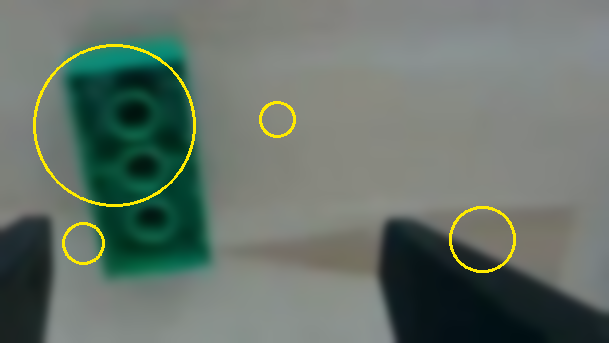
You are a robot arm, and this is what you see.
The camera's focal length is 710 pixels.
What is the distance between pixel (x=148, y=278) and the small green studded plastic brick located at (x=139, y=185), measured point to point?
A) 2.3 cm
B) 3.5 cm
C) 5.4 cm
C
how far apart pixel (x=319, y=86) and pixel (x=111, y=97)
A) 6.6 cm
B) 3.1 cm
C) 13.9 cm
A
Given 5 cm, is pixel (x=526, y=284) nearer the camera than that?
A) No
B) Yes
A
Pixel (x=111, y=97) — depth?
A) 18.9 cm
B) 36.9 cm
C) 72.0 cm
A
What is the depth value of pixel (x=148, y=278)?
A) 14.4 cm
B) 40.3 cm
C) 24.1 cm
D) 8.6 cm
C
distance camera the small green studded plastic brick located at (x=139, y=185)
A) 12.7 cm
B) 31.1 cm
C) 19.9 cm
C
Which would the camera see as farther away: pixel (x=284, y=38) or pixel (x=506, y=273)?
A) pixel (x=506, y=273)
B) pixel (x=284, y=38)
B
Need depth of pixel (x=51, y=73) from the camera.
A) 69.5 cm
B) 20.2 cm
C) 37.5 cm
B
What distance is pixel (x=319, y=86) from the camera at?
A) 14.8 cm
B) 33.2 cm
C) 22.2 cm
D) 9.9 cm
C
